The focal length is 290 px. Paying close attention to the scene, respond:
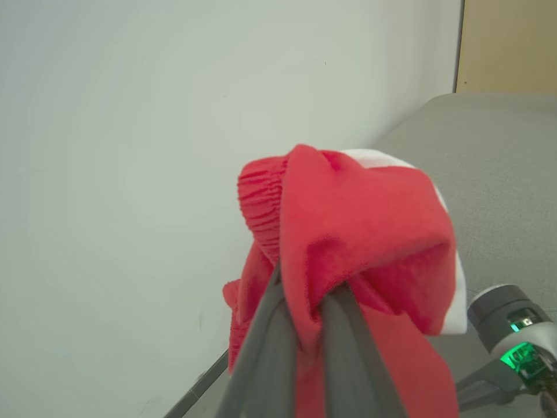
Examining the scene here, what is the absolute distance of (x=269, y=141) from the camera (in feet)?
2.198

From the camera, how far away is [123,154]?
45.3cm

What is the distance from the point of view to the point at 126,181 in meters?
0.466

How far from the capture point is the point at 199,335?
2.152 feet

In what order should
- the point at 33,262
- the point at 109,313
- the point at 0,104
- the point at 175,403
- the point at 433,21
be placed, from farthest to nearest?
the point at 433,21 → the point at 175,403 → the point at 109,313 → the point at 33,262 → the point at 0,104

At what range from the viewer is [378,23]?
0.890m

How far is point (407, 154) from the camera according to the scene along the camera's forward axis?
0.766 m

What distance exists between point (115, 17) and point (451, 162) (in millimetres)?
728

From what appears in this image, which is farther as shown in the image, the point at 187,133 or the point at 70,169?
the point at 187,133

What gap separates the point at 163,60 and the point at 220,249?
1.226ft

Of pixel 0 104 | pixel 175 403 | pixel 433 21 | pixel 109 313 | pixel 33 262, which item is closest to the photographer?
pixel 0 104

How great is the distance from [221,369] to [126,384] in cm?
23.7

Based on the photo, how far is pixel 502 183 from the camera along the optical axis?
0.550 metres

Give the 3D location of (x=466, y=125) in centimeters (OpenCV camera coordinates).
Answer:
(61.6, -27.4, 85.6)

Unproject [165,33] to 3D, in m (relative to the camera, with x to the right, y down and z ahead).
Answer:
(-0.172, -0.269, 0.444)

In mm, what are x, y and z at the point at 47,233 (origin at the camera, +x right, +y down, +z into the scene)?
(-307, 33, 407)

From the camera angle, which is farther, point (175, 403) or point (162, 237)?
point (175, 403)

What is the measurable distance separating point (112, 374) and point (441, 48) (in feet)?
6.186

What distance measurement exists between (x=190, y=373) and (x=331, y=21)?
920mm

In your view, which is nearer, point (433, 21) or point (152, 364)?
point (152, 364)

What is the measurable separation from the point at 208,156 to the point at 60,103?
0.769 feet

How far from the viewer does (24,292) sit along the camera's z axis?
403mm

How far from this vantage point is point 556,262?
1.258ft
